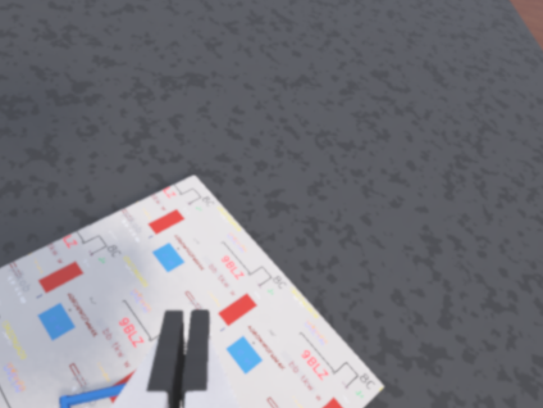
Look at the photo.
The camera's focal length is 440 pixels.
In the direction the gripper is pointing, how far off is the book at [92, 339]? (Unit: centimetres)
around 4.9 centimeters
what's the side-to-side gap from the fingers to the book at [92, 339]
(Unit: centimetres)
left: 4.5 centimeters
How should I move — left/right, up/down — so the gripper aims at the hex key at [81, 399]? (Unit: centimetres)
left: 4.4 centimeters / down: 4.3 centimeters
Is the point at [452, 234] positioned less than 10 centimeters from the arm's fingertips?
no
